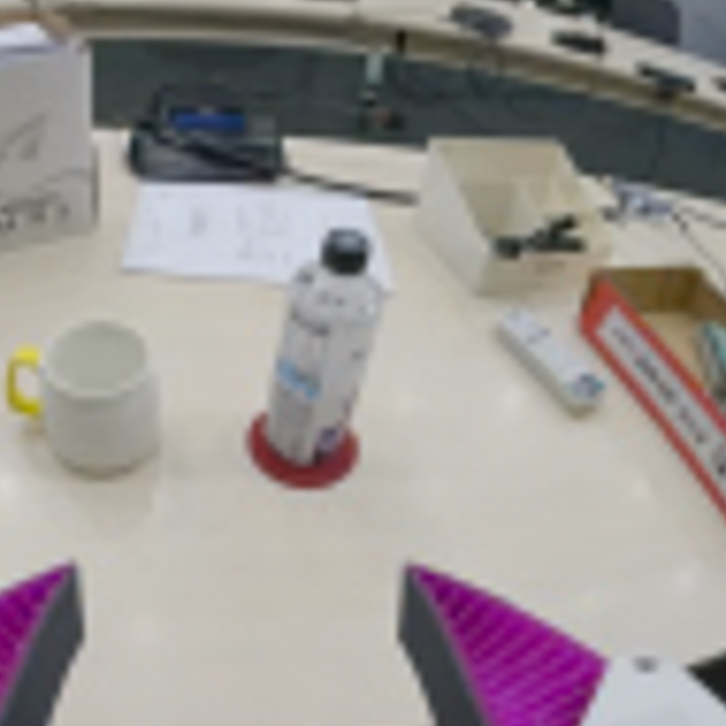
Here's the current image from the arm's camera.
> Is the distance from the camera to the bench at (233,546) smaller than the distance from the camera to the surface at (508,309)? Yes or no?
Yes
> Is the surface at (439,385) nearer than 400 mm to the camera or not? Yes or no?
No
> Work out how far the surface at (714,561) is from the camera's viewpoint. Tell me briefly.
That's 536 mm.
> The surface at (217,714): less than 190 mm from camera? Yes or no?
No
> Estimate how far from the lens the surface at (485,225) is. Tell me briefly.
Depth: 843 mm.
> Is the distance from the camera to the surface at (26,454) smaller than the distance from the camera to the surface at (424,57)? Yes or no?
Yes
